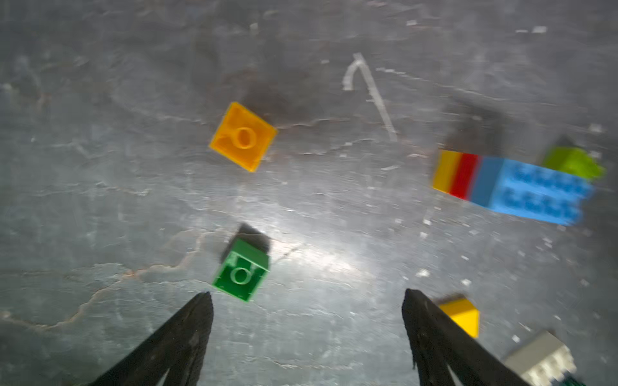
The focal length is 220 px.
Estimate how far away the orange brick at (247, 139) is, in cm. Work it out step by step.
Real size: about 3.3 cm
Opposite edges: (220, 123), (266, 150)
Size in the image = sqrt((266 - 220)^2 + (150 - 123)^2) = 53 px
Distance from the camera = focal length * real size / size in the image = 220 * 3.3 / 53 = 13.7 cm
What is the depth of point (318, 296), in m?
0.201
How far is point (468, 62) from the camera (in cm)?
17.4
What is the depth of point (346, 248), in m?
0.195
